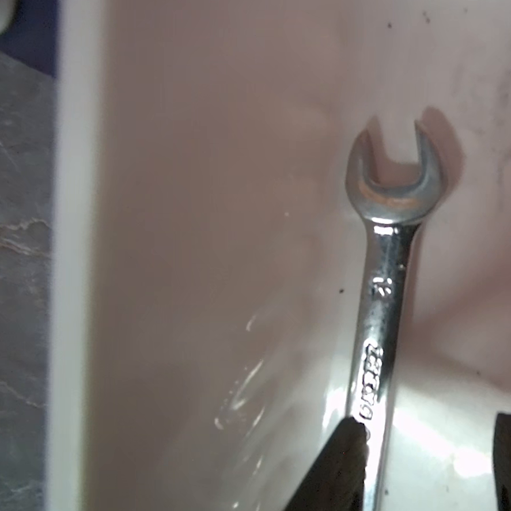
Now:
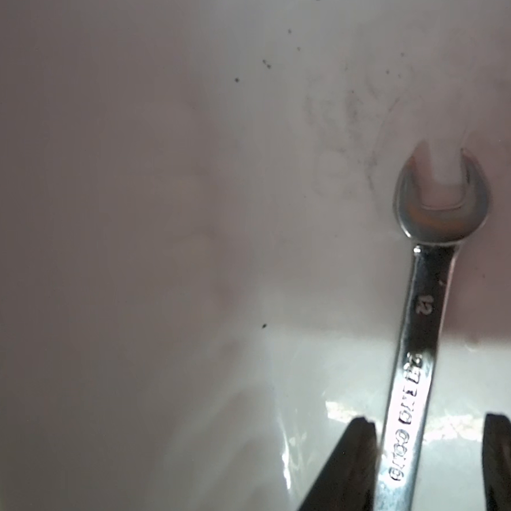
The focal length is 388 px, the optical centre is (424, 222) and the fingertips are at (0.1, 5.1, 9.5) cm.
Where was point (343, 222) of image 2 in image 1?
[458, 208]
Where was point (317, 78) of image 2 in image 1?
[476, 48]
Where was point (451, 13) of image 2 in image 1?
out of view
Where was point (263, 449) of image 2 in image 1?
[303, 420]
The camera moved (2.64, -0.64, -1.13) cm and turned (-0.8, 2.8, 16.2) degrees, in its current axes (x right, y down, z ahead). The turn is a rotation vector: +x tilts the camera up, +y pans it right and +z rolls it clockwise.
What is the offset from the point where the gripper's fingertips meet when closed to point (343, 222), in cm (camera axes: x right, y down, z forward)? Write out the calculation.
Match in image 1: (458, 208)
Lens distortion: small
With the camera's turn undone = (458, 208) rotated by (0.8, -2.8, -16.2) degrees = (433, 196)
Parallax in x = 433 - 343 = 90 px
Pixels from centre = 433 - 424 = 9 px
Depth = (focal length * move right - pixels from centre * move ahead) / parallax = (388 * 2.64 - 9 * (-1.13)) / 90 = (1024.32 - (-10.17)) / 90 = 1034.49 / 90 = 11.5 cm
Right of the camera = (x - centre x) * depth / focal length = (343 - 424) * 11.5 / 388 = -2.4 cm
Down from the camera = (y - centre y) * depth / focal length = (222 - 222) * 11.5 / 388 = 0.0 cm
From the fingertips = (right, down, depth) - fingertips = (-2.4, 0.0, 11.5) - (0.1, 5.1, 9.5) = (-2.5, -5.1, 2.0) cm
Is that point where the fingertips would close? no
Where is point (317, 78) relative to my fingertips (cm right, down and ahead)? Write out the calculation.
Match in image 1: (476, 48)
Lens distortion: small
With the camera's turn undone = (476, 48) rotated by (0.8, -2.8, -16.2) degrees = (406, 37)
Parallax in x = 406 - 317 = 89 px
Pixels from centre = 406 - 424 = -18 px
Depth = (focal length * move right - pixels from centre * move ahead) / parallax = (388 * 2.64 - (-18) * (-1.13)) / 89 = (1024.32 - 20.34) / 89 = 1003.98 / 89 = 11.3 cm
Right of the camera ≈ -3.1 cm
Down from the camera ≈ -3.9 cm
From the fingertips = (right, down, depth) - fingertips = (-3.1, -3.9, 11.3) - (0.1, 5.1, 9.5) = (-3.2, -9.0, 1.8) cm
Is that point where the fingertips would close? no
